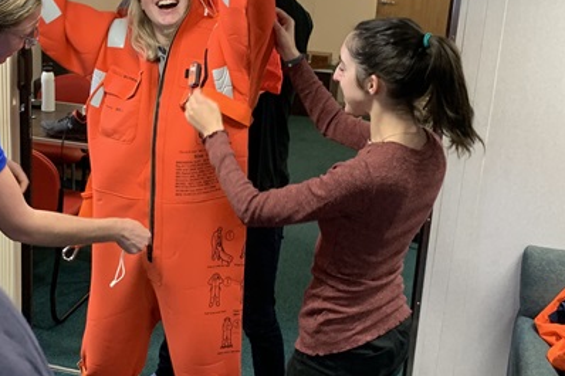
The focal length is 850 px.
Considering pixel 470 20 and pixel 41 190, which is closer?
pixel 470 20

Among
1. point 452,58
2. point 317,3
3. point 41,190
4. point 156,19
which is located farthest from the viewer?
point 317,3

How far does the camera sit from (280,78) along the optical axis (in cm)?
245

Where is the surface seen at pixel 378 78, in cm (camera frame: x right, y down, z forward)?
(20, -23, 181)

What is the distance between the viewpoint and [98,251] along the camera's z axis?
89.9 inches

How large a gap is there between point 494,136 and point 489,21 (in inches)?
13.8

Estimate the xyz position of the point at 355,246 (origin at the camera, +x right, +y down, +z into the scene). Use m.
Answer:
(0.16, 0.13, 1.87)

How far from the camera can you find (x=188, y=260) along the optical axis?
7.19ft

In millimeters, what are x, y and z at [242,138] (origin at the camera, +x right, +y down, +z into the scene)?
(-106, -129, 2197)

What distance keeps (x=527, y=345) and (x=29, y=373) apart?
211 cm

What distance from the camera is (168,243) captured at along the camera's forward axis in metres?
2.18

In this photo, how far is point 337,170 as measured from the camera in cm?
180

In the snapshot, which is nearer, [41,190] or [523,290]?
[523,290]

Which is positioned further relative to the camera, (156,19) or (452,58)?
(156,19)

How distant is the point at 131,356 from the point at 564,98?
58.3 inches

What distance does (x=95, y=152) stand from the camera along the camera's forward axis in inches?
88.0

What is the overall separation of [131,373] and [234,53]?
98 cm

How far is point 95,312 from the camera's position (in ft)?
7.59

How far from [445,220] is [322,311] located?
3.16ft

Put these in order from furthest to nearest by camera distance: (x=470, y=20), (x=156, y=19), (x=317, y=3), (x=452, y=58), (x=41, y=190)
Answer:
(x=317, y=3), (x=41, y=190), (x=470, y=20), (x=156, y=19), (x=452, y=58)

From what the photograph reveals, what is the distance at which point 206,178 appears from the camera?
2.17m

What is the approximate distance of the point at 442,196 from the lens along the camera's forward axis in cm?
275

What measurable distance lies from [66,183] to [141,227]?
8.45 ft
